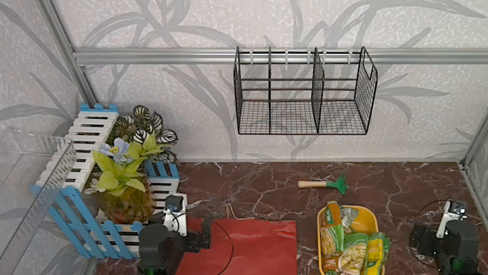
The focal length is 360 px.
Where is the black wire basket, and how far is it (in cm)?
(277, 91), 106.3 cm
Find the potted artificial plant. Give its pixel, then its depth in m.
(125, 183), 0.850 m
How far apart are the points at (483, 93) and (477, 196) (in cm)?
32.8
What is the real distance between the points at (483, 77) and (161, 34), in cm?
89.7
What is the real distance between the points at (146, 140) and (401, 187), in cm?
77.6
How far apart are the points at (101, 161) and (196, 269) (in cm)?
35.0
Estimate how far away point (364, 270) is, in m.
0.886
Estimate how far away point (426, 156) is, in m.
1.278
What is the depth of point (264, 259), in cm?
96.2
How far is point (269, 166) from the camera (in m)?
1.233
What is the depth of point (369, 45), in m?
0.970
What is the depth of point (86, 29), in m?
0.924
